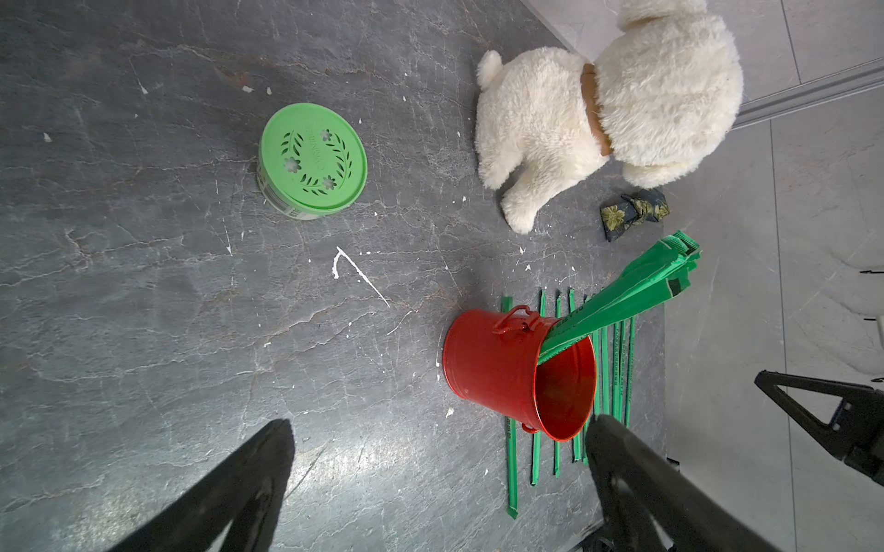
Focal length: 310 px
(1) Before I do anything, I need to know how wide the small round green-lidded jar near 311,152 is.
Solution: Roughly 6.8 centimeters
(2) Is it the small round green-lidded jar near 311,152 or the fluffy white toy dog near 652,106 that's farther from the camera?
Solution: The fluffy white toy dog
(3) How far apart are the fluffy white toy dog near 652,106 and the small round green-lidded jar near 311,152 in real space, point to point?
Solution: Roughly 27.0 centimeters
